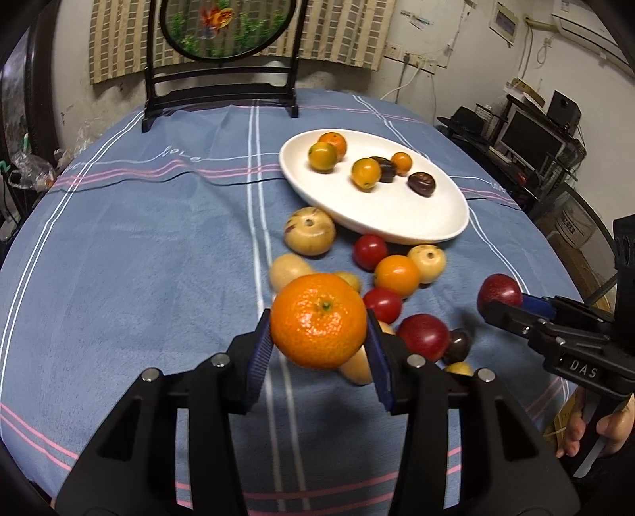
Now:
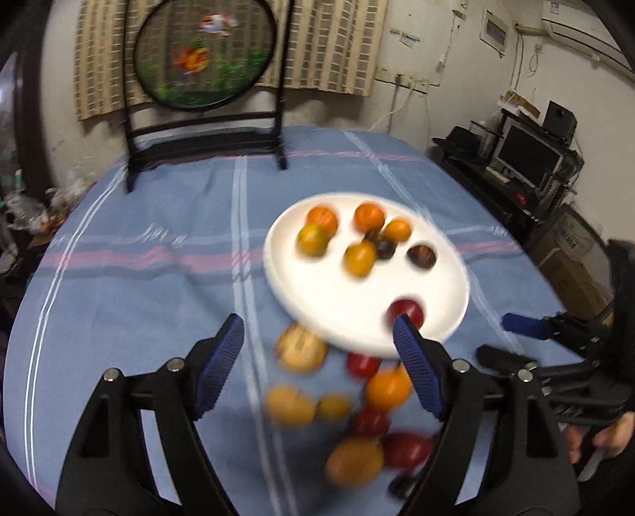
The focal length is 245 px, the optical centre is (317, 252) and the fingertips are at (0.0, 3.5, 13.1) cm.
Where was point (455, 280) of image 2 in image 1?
[454, 202]
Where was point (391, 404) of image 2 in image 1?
[401, 284]
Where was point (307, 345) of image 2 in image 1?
[318, 221]
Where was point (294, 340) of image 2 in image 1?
[305, 217]
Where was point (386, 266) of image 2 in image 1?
[390, 185]
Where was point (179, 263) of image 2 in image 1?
[196, 170]
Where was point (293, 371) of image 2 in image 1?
[303, 244]
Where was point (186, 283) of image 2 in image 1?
[202, 182]
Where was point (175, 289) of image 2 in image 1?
[191, 184]
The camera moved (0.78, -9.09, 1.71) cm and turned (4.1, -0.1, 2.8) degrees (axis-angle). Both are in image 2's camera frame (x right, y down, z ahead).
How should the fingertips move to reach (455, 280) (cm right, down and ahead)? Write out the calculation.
Match in image 1: (454, 202)
Lens distortion: too large to triangulate
Estimated depth ≈ 28.2 cm
Right of the camera ≈ 18.1 cm
Down from the camera ≈ 3.6 cm
From the fingertips = (right, down, depth) − fingertips = (18.1, 3.6, 28.2) − (0.0, 3.5, 13.1) = (18.1, 0.1, 15.1) cm
Between the fingers? no
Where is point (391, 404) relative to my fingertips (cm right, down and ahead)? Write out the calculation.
Match in image 1: (401, 284)
Lens distortion: too large to triangulate
Estimated depth ≈ 16.7 cm
Right of the camera ≈ 6.2 cm
Down from the camera ≈ 12.5 cm
From the fingertips = (right, down, depth) − fingertips = (6.2, 12.5, 16.7) − (0.0, 3.5, 13.1) = (6.2, 9.0, 3.6) cm
Between the fingers? no
